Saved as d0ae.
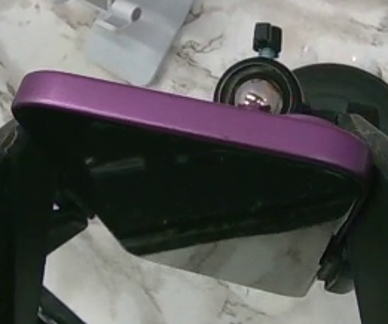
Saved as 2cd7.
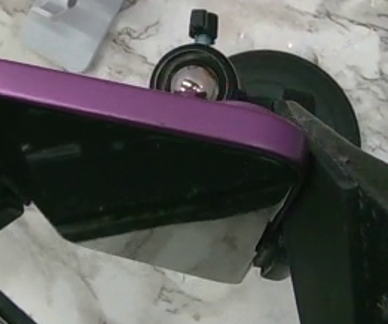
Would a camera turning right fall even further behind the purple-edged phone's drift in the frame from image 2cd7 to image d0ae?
No

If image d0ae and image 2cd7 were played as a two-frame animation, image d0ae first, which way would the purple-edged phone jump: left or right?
Left

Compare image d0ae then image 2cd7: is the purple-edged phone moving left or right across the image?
Left

